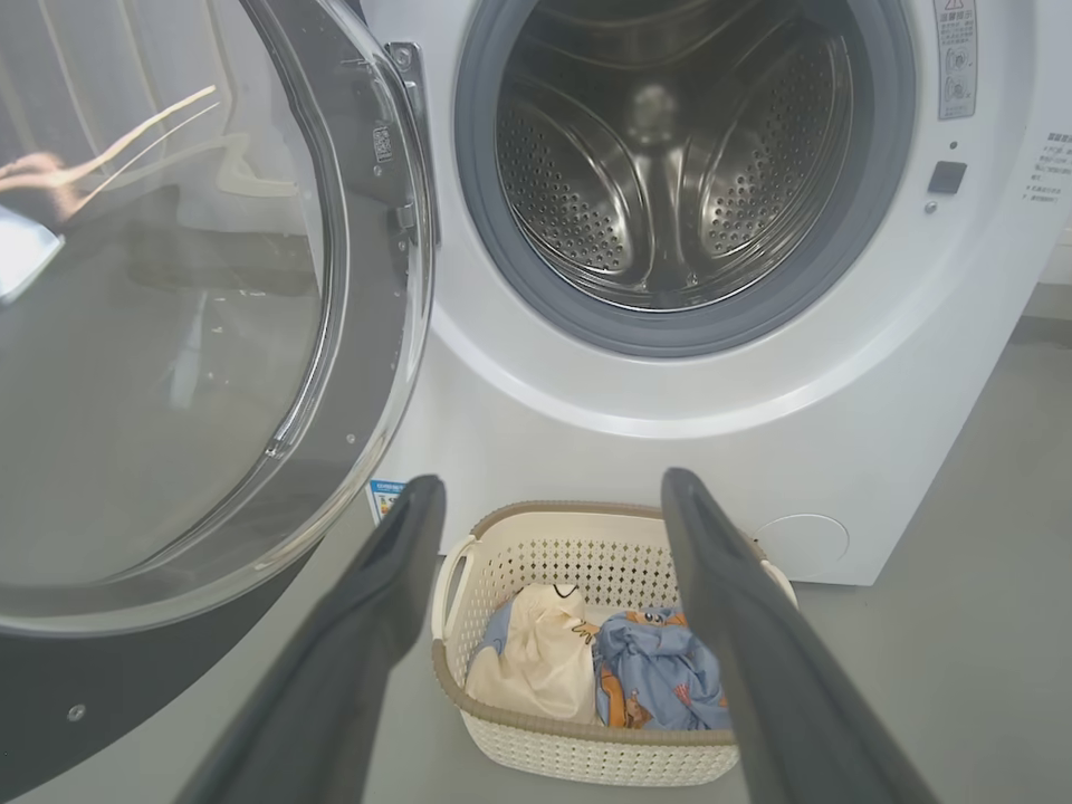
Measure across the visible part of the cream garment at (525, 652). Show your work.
Actual size ≈ 10.0 cm
Edges: (479, 651), (591, 654)
Size in the image = √((591 - 479)² + (654 - 651)²) = 112 px
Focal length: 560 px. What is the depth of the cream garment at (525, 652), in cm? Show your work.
Distance from the camera = focal length · actual size / size in the image = 560 · 10.0 / 112 = 50.0 cm
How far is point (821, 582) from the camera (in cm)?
65.2
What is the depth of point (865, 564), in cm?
61.5
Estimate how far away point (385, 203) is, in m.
0.296
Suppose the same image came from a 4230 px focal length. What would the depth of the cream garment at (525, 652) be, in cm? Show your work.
Distance from the camera = focal length · actual size / size in the image = 4230 · 10.0 / 112 = 377.7 cm
